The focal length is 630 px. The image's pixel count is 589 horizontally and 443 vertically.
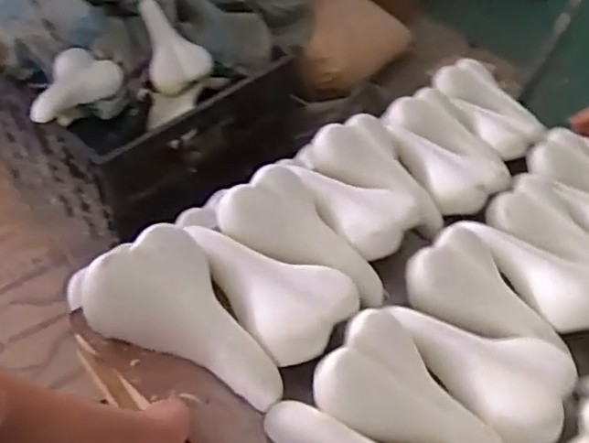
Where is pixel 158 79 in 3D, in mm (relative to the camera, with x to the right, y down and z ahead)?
(-346, -362, 1596)

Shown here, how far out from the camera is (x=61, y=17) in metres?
1.464

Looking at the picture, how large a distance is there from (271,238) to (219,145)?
77.8 cm

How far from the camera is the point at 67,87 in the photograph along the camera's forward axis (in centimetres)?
149.9

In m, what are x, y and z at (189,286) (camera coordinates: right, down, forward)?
(-0.120, 0.074, 0.720)

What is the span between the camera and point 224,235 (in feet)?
2.789

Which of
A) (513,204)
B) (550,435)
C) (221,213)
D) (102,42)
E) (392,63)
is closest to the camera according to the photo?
(550,435)

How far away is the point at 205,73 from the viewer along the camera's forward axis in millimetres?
1595

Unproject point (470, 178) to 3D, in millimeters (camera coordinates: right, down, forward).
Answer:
(289, -70, 1029)

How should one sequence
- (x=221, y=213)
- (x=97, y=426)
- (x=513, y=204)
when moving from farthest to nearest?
(x=513, y=204) → (x=221, y=213) → (x=97, y=426)

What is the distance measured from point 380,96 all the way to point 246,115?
0.533 m

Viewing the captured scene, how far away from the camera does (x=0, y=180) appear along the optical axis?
1807mm

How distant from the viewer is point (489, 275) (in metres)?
0.883

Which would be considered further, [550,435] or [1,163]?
[1,163]

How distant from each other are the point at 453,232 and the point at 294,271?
27.7 cm

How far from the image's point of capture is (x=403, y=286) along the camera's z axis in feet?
2.942

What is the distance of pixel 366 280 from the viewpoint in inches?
33.75

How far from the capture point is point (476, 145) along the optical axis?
1.172 meters

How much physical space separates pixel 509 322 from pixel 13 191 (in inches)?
57.59

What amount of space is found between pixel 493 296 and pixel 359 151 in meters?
0.333

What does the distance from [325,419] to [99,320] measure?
0.913 feet

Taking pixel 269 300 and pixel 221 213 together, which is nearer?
pixel 269 300

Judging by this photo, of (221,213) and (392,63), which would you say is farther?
(392,63)
